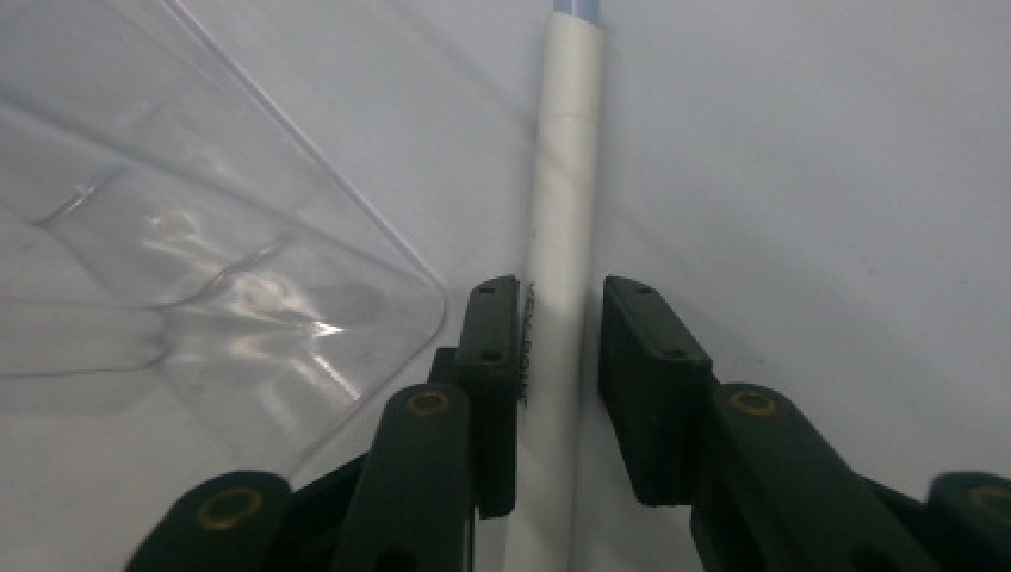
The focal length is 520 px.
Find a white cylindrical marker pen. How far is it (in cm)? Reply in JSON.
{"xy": [571, 84], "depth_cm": 10.6}
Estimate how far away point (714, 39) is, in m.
0.116
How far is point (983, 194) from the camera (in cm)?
10.8
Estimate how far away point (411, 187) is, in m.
0.117
